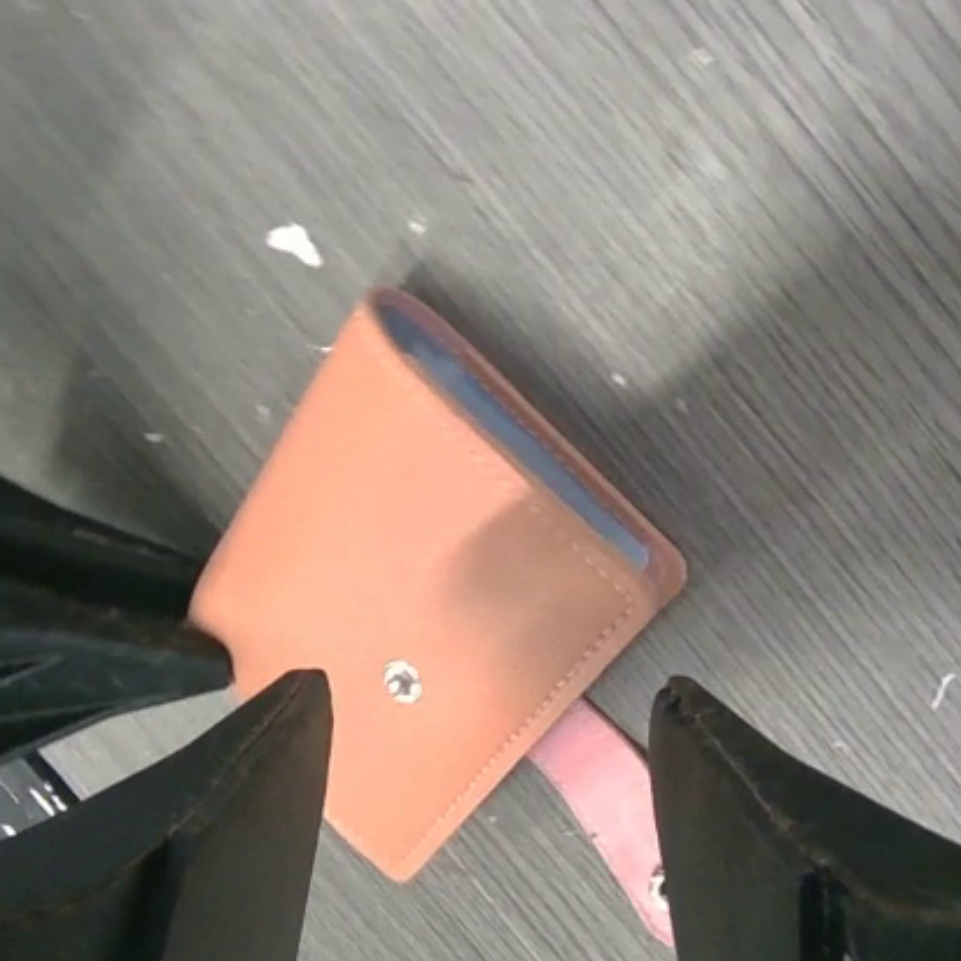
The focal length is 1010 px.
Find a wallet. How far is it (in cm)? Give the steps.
Pixel: (437, 565)
Opposite edges: (267, 460), (551, 727)
Size in the image = sqrt((551 - 267)^2 + (727 - 460)^2) = 390 px
Physical size: about 7.2 cm
Distance = focal length * physical size / size in the image = 1010 * 7.2 / 390 = 18.6 cm
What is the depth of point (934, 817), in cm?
18.5
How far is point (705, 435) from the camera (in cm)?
17.2
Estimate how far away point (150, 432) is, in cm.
22.8
